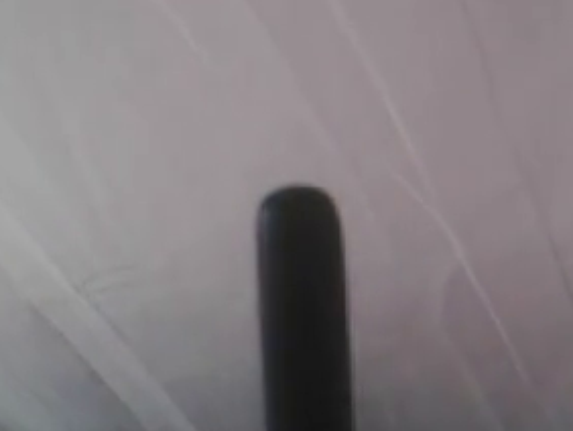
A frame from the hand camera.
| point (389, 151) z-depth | 53.8 cm. |
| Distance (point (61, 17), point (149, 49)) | 5.3 cm. |
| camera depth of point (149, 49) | 55.2 cm. |
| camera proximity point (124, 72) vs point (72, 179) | Point (124, 72). |
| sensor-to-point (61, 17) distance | 56.0 cm. |
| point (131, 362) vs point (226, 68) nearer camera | Point (226, 68). |
